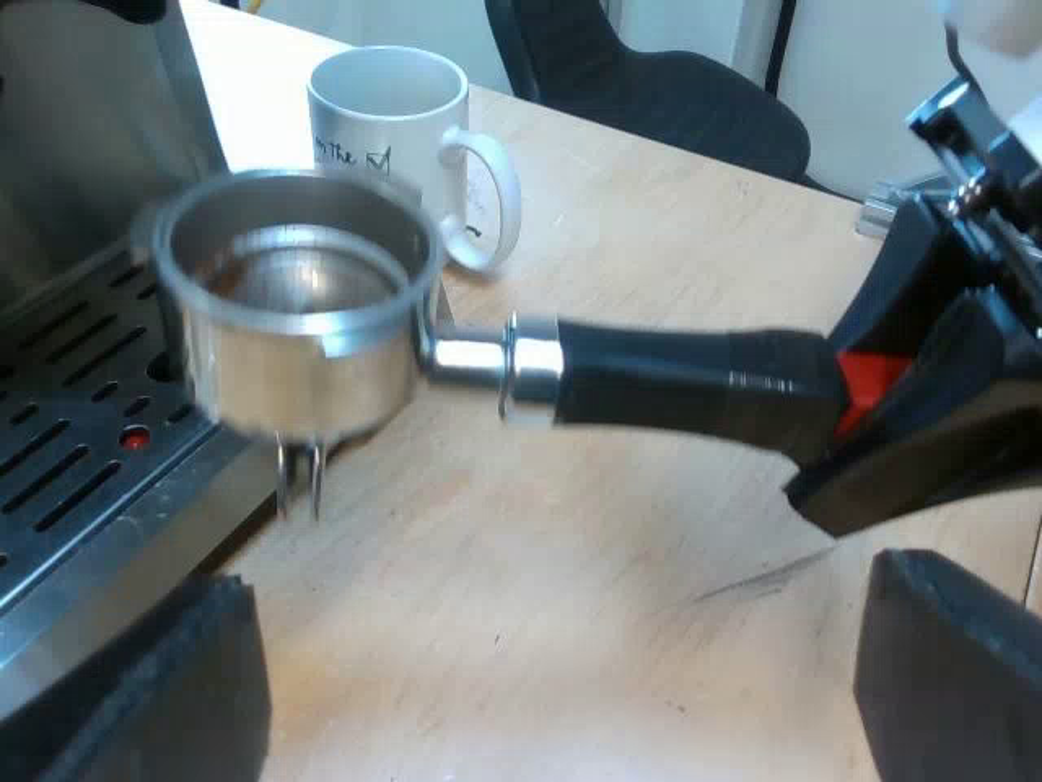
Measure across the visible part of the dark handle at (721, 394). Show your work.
Actual size ≈ 6.8 cm
Opposite edges: (561, 388), (847, 400)
Size in the image = √((847 - 561)² + (400 - 388)²) = 286 px
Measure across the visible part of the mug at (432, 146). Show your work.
Actual size ≈ 12.9 cm
Opposite edges: (316, 67), (520, 207)
Size in the image = √((520 - 316)² + (207 - 67)²) = 247 px
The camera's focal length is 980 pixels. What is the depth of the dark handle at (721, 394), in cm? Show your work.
Depth = focal length × actual size / size in the image = 980 × 6.8 / 286 = 23.3 cm
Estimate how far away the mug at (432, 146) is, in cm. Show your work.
Depth = focal length × actual size / size in the image = 980 × 12.9 / 247 = 51.2 cm
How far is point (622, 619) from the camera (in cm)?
38.8
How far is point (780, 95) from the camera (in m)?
1.493
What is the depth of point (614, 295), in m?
0.543
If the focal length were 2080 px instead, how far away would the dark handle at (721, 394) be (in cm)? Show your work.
Depth = focal length × actual size / size in the image = 2080 × 6.8 / 286 = 49.5 cm
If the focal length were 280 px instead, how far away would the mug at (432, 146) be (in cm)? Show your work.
Depth = focal length × actual size / size in the image = 280 × 12.9 / 247 = 14.6 cm
